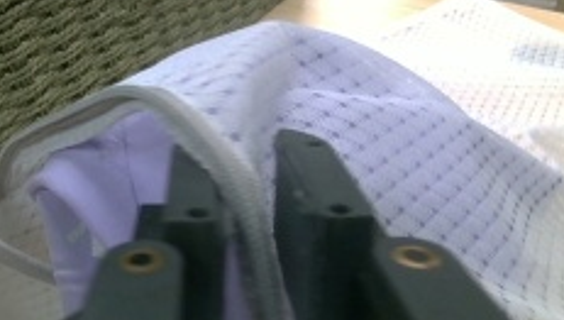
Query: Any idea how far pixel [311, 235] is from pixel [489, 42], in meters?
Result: Roughly 0.351 m in a straight line.
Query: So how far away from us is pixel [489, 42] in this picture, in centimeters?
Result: 38.8 cm.
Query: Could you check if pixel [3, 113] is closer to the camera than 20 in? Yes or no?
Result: Yes.
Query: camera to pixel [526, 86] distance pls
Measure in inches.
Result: Roughly 13.8 in.
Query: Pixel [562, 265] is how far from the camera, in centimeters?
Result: Depth: 24.3 cm.
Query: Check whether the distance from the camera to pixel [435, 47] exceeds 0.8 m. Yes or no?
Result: No.
